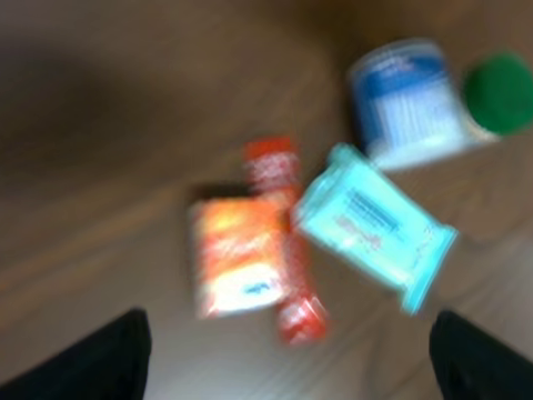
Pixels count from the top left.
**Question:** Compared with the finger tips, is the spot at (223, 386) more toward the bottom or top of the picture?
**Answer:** The spot at (223, 386) is nearer the bottom of the picture than the finger tips.

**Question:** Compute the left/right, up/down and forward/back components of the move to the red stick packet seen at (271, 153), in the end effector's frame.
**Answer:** Shift 17 mm to the left, 23 mm down and 209 mm forward.

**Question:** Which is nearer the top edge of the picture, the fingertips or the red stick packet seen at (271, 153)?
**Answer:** The red stick packet seen at (271, 153) is closer to the top edge than the fingertips.

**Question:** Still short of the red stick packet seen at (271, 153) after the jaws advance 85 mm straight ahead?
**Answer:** Yes

